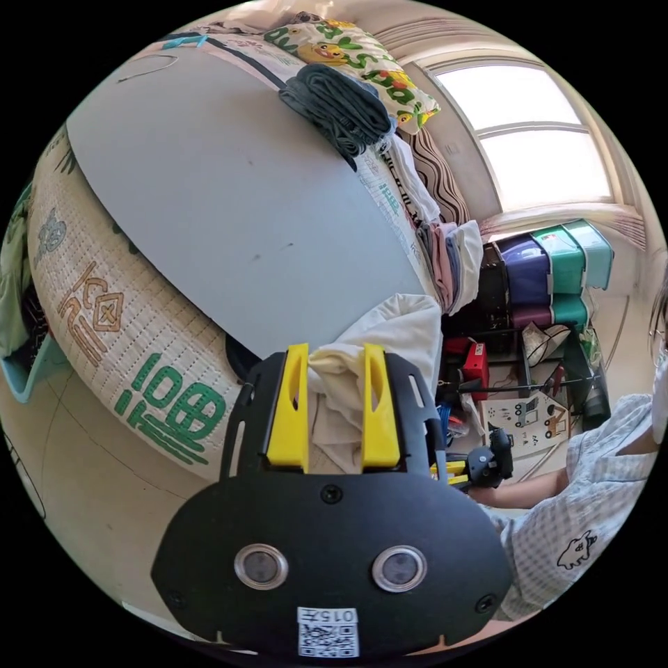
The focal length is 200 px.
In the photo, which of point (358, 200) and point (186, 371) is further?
point (358, 200)

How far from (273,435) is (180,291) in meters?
0.18

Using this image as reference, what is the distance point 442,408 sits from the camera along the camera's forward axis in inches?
46.68

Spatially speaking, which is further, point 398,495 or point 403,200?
point 403,200

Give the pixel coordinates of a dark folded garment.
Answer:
(341, 108)

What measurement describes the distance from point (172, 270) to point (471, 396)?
158.8 cm

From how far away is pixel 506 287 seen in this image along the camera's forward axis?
1035 mm

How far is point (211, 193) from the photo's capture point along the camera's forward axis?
0.524ft

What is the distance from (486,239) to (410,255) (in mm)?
1295

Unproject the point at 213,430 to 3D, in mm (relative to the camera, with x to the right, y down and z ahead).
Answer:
(-126, 93, 166)

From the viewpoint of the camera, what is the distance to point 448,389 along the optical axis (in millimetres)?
1218

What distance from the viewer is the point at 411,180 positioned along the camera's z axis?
570 millimetres

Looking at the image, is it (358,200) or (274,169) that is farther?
(358,200)

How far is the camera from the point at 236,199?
0.18 m

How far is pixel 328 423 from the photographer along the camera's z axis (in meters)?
0.24

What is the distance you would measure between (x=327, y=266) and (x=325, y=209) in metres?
0.11

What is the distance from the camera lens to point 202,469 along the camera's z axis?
0.521 ft

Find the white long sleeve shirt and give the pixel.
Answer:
(396, 327)

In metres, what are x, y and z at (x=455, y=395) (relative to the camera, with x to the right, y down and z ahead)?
(0.838, 0.387, 1.197)
